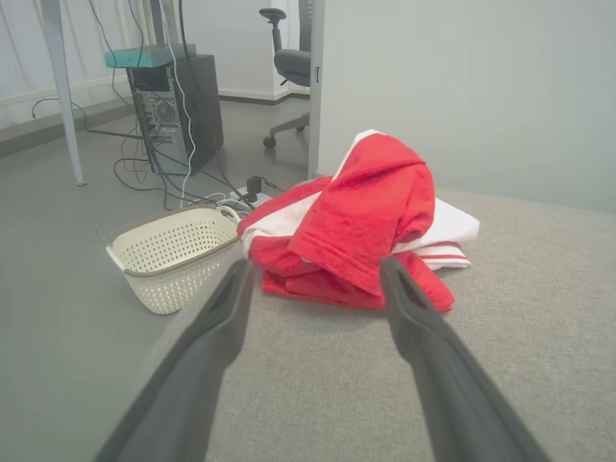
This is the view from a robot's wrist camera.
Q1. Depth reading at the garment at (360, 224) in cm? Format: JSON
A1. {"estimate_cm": 23.8}

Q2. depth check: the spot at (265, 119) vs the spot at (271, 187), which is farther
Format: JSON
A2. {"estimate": "spot at (265, 119)"}

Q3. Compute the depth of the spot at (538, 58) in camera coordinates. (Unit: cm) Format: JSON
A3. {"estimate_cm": 60.6}

